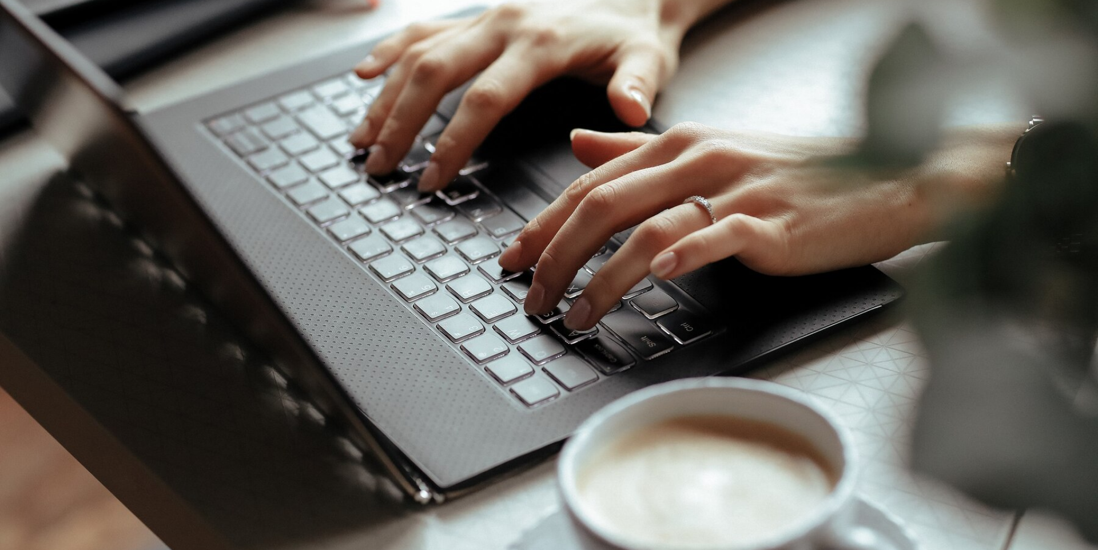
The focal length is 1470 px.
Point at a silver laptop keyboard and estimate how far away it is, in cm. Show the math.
Pixel: (447, 245)
Endpoints: (232, 113), (627, 368)
Size in pixels = √((627 − 232)² + (368 − 113)²) = 470 px
Physical size ≈ 20.5 cm
Distance = focal length × physical size ÷ size in pixels = 1470 × 20.5 ÷ 470 = 64.1 cm
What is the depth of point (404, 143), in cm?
71.8
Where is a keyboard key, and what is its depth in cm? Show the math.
Pixel: (638, 333)
Endpoints: (607, 314), (670, 350)
Size in pixels = √((670 − 607)² + (350 − 314)²) = 73 px
Physical size ≈ 2.8 cm
Distance = focal length × physical size ÷ size in pixels = 1470 × 2.8 ÷ 73 = 56.4 cm
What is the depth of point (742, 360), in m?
0.55
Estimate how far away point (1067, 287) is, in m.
0.33
